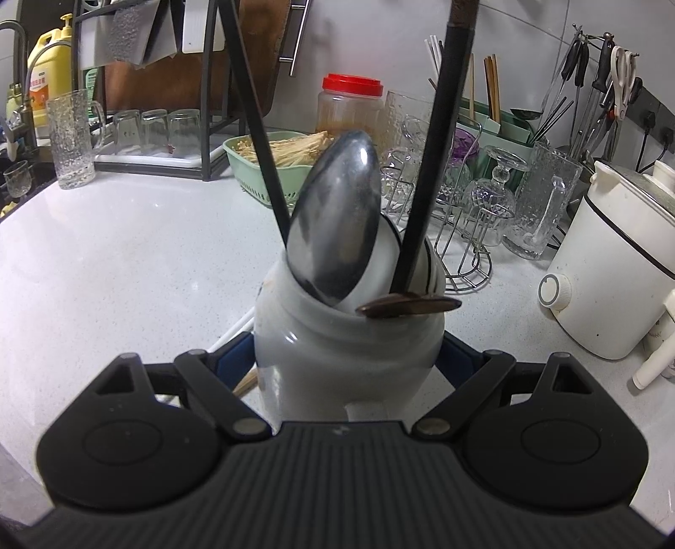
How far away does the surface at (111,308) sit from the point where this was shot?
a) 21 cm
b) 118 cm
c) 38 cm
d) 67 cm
a) 21 cm
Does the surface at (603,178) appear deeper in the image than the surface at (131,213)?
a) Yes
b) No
b) No
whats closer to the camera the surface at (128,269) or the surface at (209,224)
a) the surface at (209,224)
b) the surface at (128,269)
b) the surface at (128,269)
